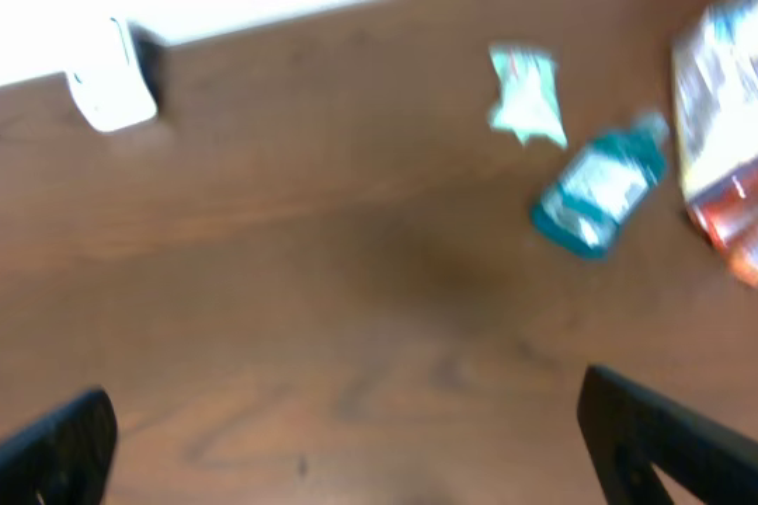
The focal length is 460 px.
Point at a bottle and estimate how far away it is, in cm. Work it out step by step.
Pixel: (598, 190)
Opposite edges: (578, 157), (639, 203)
Size in the image = sqrt((639 - 578)^2 + (203 - 157)^2) = 76 px
Physical size ≈ 7.2 cm
Distance = focal length * physical size / size in the image = 460 * 7.2 / 76 = 43.6 cm
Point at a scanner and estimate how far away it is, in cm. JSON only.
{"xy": [111, 84], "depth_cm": 54.6}
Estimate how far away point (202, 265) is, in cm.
49.3
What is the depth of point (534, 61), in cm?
52.4
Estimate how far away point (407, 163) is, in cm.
52.0
